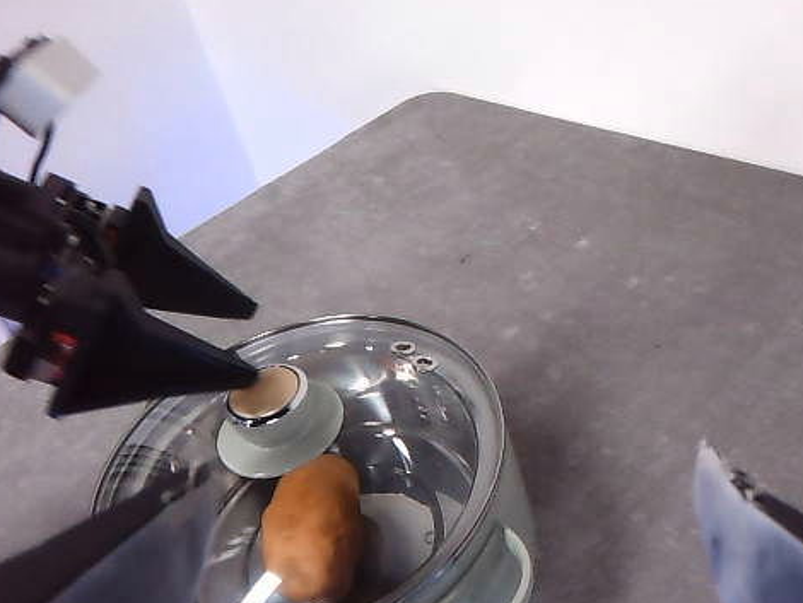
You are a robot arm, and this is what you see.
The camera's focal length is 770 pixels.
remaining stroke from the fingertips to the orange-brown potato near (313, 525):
26 cm
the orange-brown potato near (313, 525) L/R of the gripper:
left
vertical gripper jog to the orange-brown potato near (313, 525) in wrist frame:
down 19 cm
